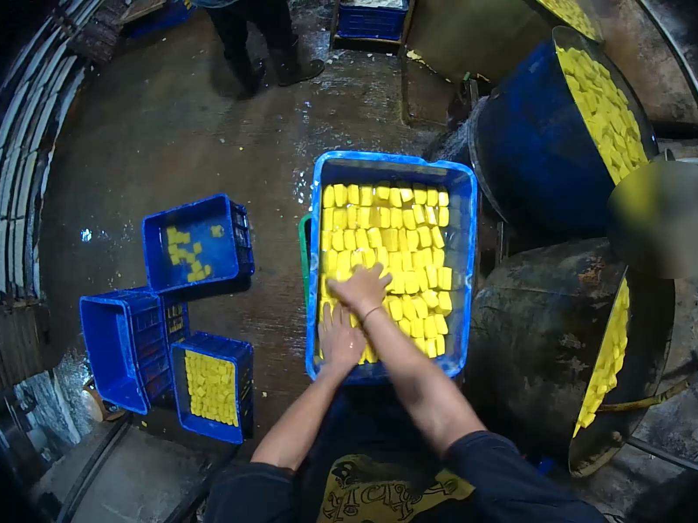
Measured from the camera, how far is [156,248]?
108.7 centimetres

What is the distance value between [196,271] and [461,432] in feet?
4.21

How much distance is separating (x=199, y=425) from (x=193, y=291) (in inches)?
28.10

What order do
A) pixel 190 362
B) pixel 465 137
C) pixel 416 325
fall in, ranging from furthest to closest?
pixel 190 362
pixel 465 137
pixel 416 325

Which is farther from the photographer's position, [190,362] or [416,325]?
[190,362]

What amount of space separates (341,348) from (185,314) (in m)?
1.13

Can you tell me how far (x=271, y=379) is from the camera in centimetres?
129.2

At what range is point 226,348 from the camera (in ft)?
3.84

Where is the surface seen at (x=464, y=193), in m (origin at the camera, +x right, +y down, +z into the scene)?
(0.270, -0.161, 0.581)

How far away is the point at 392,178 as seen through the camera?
62.7 cm

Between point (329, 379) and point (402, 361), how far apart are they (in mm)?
155

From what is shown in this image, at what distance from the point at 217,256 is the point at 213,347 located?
1.414 ft

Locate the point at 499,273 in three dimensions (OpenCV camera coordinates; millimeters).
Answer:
(428, 33, 682)

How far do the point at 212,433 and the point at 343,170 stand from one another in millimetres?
1333

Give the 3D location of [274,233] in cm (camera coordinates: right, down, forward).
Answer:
(-36.8, -14.1, 129.9)

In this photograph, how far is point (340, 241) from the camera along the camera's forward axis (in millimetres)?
635

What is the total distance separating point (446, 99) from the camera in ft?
3.89

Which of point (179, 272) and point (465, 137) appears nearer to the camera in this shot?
point (465, 137)

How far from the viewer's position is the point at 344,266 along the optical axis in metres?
0.63

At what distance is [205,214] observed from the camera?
1158 millimetres

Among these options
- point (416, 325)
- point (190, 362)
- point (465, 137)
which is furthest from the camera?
point (190, 362)

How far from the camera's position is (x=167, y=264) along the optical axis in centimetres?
112.2
